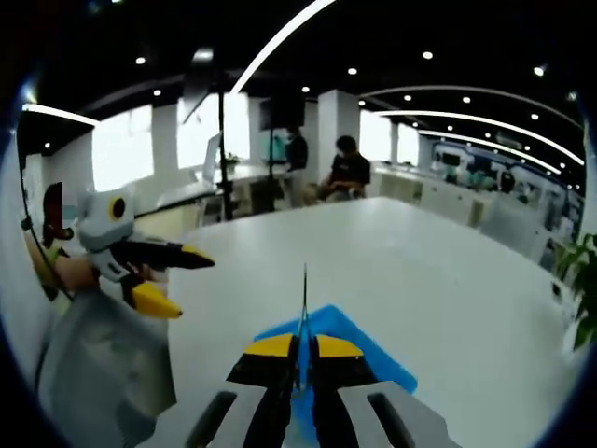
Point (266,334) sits 0.22 m from the camera.
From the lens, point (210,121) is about 3.09 m away.
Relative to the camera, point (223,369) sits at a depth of 0.21 m.
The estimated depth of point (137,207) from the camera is 2.98 m.
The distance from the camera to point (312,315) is 0.26 m.
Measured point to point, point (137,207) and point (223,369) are 4.36 m apart.
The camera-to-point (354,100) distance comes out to 3.15 m.
